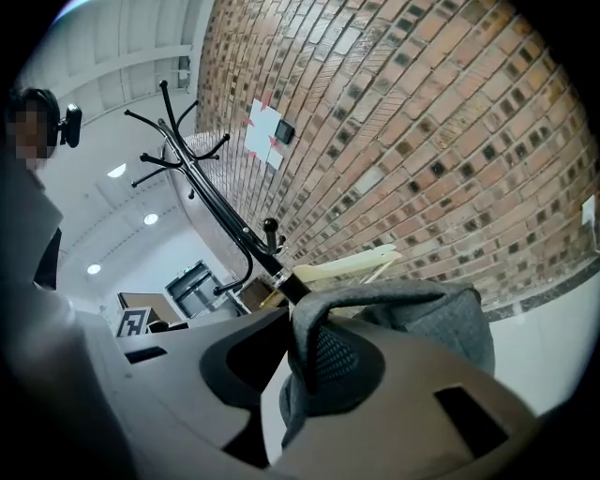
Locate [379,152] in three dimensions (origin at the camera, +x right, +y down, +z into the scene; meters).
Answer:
(0.265, -0.288, 0.390)

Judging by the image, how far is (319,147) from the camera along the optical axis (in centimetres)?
50.9

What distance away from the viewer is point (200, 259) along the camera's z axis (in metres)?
4.33

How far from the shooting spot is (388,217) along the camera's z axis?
19.68 inches

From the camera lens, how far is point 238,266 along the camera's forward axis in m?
2.74

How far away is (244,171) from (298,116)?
57.1cm

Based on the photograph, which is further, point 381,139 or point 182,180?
point 182,180

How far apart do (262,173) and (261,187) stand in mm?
106

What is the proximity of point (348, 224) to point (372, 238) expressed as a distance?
13.0cm

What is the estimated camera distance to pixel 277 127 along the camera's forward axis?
0.55 m

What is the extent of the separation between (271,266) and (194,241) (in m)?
5.55

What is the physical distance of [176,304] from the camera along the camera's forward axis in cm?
368.6

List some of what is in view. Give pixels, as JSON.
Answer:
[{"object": "grey bag", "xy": [422, 314]}]

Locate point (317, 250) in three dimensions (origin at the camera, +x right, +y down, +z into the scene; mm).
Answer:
(115, 77, 900)

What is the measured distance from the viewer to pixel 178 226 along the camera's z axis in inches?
169.85

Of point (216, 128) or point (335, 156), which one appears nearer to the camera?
point (335, 156)

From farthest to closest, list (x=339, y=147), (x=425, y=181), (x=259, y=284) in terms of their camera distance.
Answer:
1. (x=259, y=284)
2. (x=339, y=147)
3. (x=425, y=181)

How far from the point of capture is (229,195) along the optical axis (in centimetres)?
125.4
